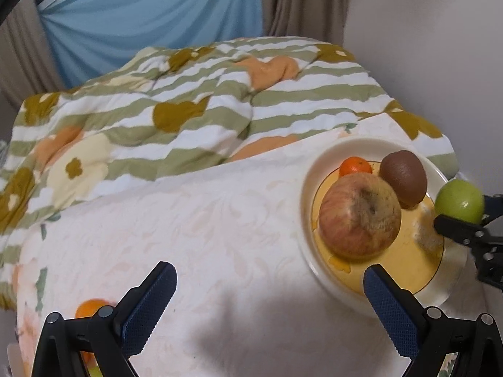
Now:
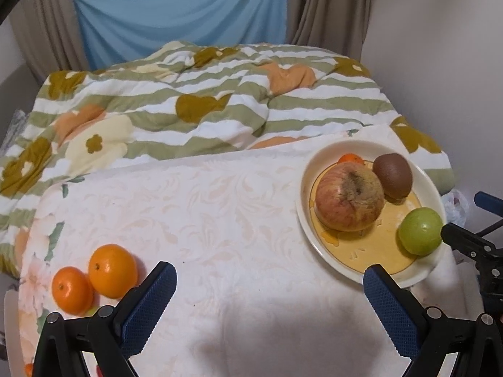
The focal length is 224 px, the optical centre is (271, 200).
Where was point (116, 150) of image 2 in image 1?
[97, 172]
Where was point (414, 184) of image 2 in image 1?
[429, 184]
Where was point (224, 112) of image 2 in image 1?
[204, 117]
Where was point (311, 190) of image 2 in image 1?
[312, 208]
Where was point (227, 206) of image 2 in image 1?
[214, 239]
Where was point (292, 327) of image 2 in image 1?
[306, 370]
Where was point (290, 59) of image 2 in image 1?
[269, 52]
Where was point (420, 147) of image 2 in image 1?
[420, 132]
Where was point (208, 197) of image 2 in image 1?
[192, 229]
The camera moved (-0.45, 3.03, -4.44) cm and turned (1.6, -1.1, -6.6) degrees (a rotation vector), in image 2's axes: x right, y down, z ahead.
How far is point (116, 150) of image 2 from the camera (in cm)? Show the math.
Same point in image 1: (97, 172)
Lens distortion: too large to triangulate
Depth ≈ 54.6 cm
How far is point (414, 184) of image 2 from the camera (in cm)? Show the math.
Same point in image 1: (429, 184)
Lens distortion: too large to triangulate
Depth ≈ 26.6 cm
